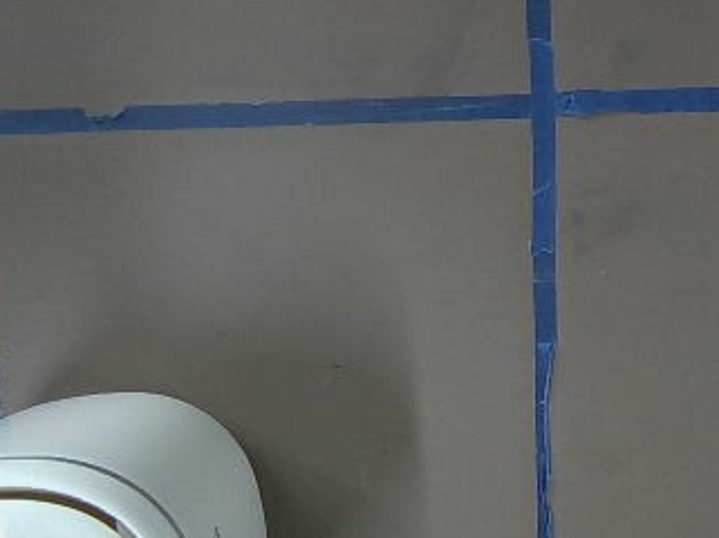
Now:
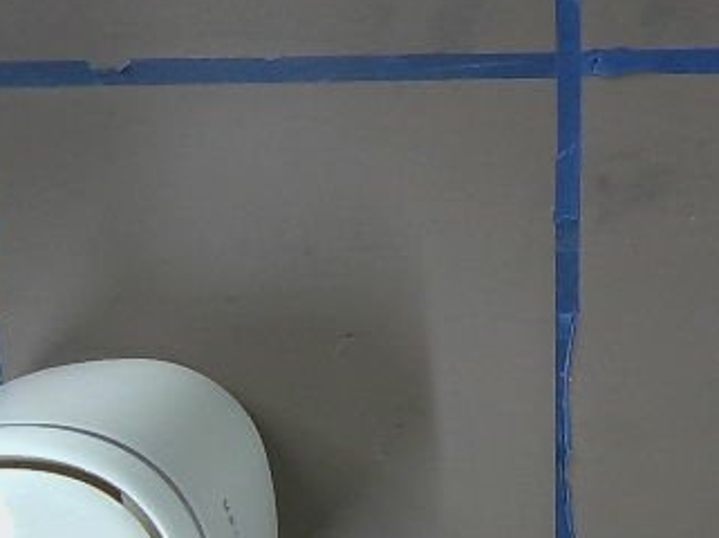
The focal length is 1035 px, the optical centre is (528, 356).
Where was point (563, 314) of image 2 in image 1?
[542, 344]
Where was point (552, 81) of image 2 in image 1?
[527, 122]
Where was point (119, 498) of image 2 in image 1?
[114, 527]
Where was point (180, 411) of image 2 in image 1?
[173, 442]
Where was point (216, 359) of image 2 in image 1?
[207, 391]
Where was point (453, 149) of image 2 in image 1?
[433, 187]
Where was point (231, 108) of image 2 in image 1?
[221, 151]
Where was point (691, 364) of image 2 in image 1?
[665, 390]
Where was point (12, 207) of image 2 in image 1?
[11, 248]
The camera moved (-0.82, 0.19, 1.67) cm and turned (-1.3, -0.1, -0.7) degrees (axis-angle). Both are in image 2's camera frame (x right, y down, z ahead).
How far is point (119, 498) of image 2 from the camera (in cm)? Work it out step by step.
In image 1: (114, 527)
Lens distortion: small
With the camera's turn undone = (114, 527) rotated by (1.3, 0.1, 0.7) degrees = (116, 498)
Shift in x = 116 - 119 = -3 px, too small to triangulate
Estimated depth ~ 31.0 cm
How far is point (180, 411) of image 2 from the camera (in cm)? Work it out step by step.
In image 1: (173, 442)
Lens distortion: small
With the camera's turn undone = (173, 442) rotated by (1.3, 0.1, 0.7) degrees = (175, 414)
Shift in x = 175 - 180 = -5 px, too small to triangulate
Estimated depth ~ 37.4 cm
